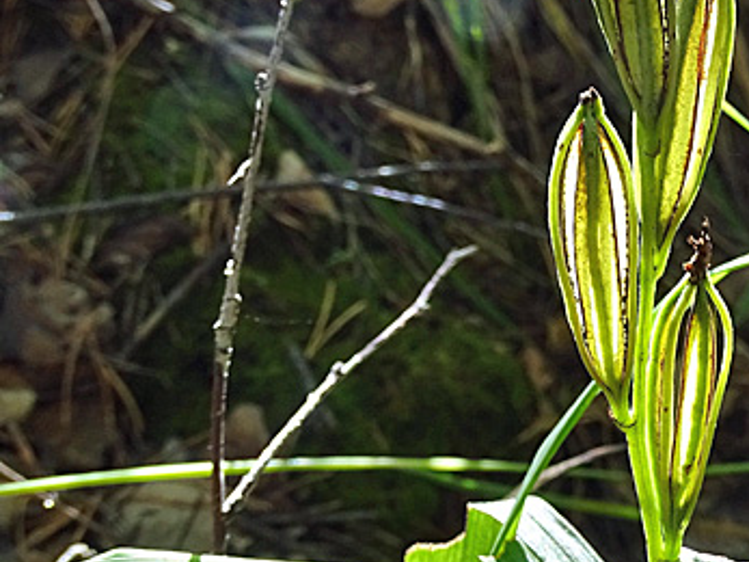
### Measure how far the spot at (275, 258) and the dry stick at (337, 379) are from each other. I need it in centimetres.
8.4 centimeters

### Measure how far the orchid seed capsule at (596, 245) and the ribbed seed pod at (696, 81) are from each other. I need it in centimetres.
1.3 centimeters

### Measure how far the spot at (288, 515) and the spot at (5, 295) are from each other. I need it in centimetres.
4.5 centimeters

